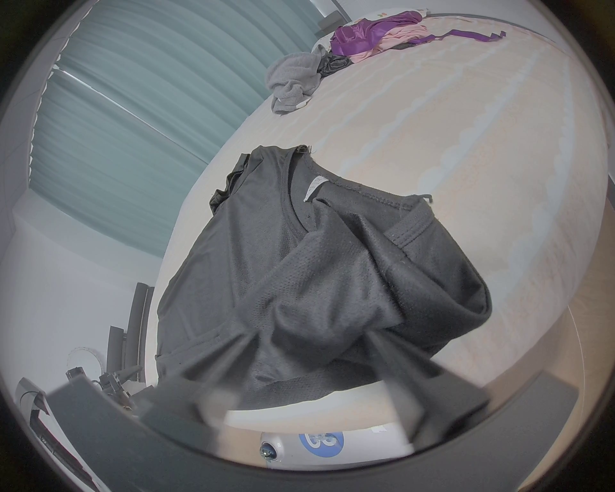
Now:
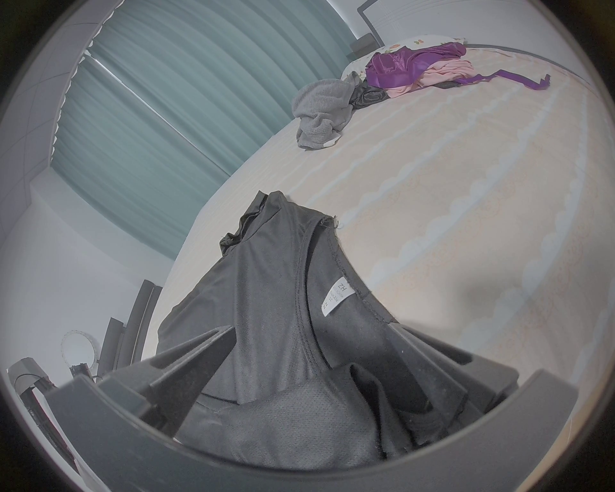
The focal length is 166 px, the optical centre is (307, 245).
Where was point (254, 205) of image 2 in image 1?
[239, 165]
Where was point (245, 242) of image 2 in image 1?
[233, 195]
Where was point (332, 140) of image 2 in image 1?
[303, 102]
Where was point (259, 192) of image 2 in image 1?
[242, 154]
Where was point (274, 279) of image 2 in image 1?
[263, 204]
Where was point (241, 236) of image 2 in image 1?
[230, 192]
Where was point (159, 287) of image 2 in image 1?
[153, 287]
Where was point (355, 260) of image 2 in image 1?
[327, 166]
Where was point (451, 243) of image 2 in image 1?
[398, 133]
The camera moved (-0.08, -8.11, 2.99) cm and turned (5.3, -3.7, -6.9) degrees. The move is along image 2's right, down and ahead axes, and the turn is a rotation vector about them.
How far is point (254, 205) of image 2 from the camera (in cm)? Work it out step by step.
Match in image 1: (239, 165)
Lens distortion: too large to triangulate
Estimated depth: about 32.8 cm
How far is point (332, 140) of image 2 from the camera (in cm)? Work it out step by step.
Match in image 1: (303, 102)
Lens distortion: too large to triangulate
Estimated depth: about 30.4 cm
